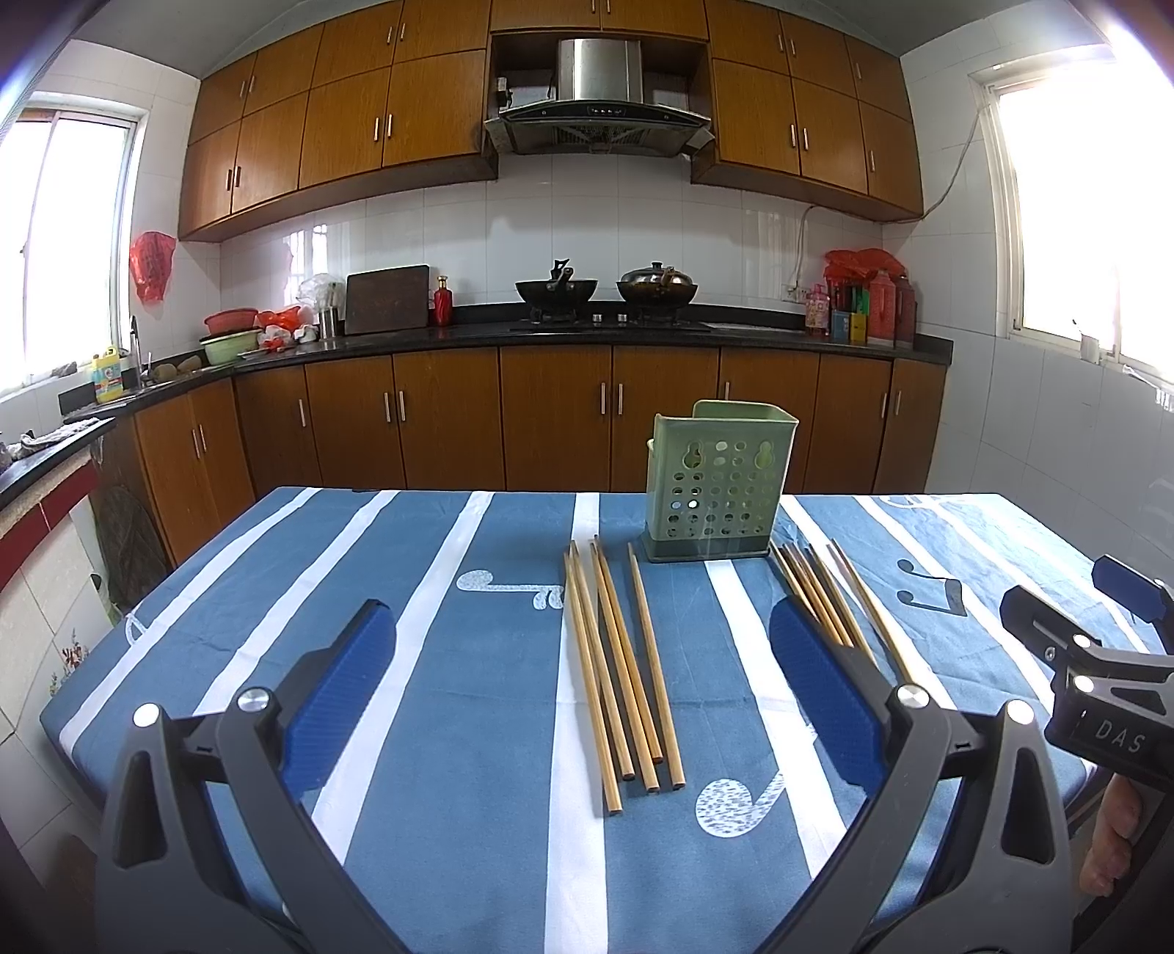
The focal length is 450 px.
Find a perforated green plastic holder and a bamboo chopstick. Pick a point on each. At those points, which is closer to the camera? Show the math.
Perforated green plastic holder: at (719, 461), depth ≈ 38.8 cm
Bamboo chopstick: at (596, 548), depth ≈ 44.3 cm
Comparison: 38.8 < 44.3
Answer: perforated green plastic holder
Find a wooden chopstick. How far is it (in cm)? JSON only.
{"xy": [637, 581], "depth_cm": 38.6}
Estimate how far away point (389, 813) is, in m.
0.176
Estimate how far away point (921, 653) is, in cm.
27.3
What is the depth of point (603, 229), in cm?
181.0
